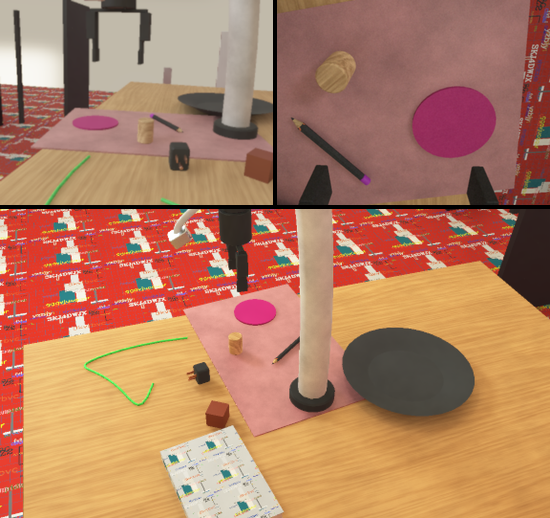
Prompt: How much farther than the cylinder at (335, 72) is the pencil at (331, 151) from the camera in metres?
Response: The pencil at (331, 151) is 0.083 meters farther back.

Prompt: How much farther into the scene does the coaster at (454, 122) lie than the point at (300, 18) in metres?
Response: Looks like 0.057 meters.

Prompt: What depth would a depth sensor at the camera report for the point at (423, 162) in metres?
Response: It's 0.314 meters away.

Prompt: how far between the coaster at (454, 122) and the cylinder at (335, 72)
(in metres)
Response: I get 0.148 meters.

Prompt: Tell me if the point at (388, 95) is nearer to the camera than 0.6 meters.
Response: yes

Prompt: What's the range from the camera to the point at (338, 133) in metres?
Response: Close to 0.288 meters.

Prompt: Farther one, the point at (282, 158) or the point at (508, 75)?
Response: The point at (282, 158) is the farther one.

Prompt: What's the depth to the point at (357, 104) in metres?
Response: It's 0.270 meters away.

